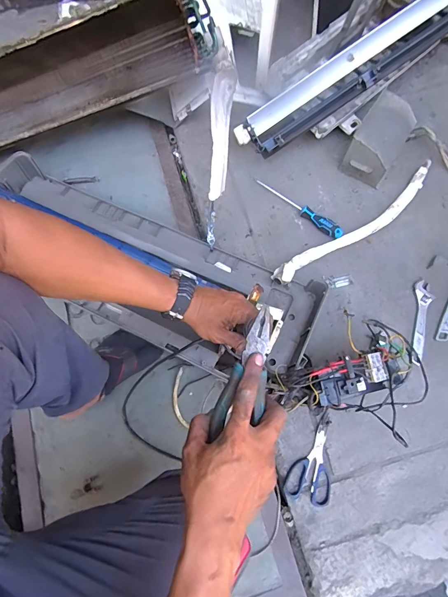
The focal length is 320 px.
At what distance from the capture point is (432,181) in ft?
2.695

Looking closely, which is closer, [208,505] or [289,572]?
[208,505]

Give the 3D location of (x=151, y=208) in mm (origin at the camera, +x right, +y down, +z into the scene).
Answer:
(-189, -235, 839)

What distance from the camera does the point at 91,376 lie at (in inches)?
22.06

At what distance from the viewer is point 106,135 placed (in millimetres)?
873

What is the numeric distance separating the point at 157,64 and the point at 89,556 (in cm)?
89.9

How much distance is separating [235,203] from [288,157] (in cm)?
18.9

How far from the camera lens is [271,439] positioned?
0.332 meters

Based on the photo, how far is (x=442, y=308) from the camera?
29.26 inches

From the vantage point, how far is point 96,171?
0.864m

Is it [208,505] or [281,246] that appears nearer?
[208,505]

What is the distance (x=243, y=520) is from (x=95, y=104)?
818 mm

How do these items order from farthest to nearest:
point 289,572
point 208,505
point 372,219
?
point 372,219, point 289,572, point 208,505

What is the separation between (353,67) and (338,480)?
944 mm

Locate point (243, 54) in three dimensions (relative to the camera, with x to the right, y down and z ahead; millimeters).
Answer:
(52, -632, 837)

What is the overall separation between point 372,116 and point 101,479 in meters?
1.000

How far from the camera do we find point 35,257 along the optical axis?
1.079 ft

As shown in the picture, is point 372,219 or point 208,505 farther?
point 372,219

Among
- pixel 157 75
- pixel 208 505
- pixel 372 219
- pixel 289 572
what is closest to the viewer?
pixel 208 505

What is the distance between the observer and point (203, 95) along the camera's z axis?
78.3cm

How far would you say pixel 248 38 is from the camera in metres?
0.846

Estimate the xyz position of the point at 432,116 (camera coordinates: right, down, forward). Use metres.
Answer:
(0.588, -0.511, 0.907)

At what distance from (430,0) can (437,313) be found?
28.81 inches
